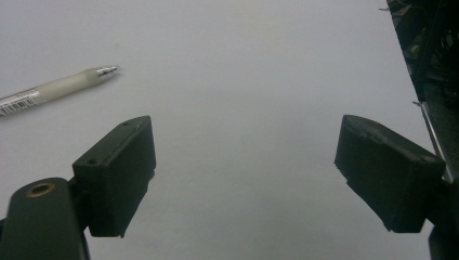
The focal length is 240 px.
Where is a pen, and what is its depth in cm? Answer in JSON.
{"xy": [51, 90], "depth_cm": 16.1}
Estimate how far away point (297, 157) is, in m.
0.147
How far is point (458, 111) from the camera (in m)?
1.095
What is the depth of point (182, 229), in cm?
12.3
